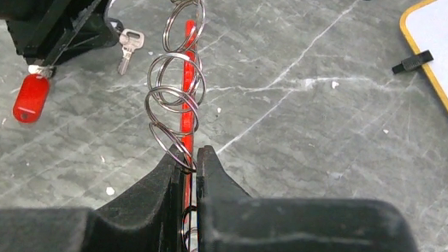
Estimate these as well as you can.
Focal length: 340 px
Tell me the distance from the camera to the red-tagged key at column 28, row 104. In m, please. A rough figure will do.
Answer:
About 0.30 meters
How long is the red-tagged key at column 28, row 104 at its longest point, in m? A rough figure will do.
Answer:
About 0.05 meters
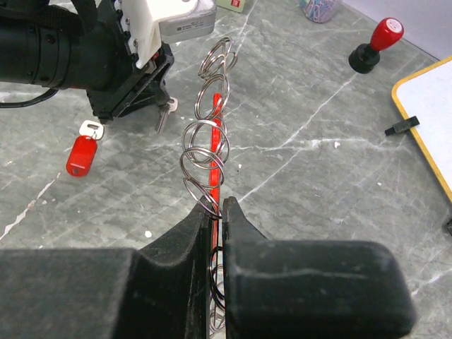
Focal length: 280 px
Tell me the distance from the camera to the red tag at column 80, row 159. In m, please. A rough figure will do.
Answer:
About 0.30 meters
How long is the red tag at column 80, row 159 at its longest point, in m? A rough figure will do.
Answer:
About 0.05 meters
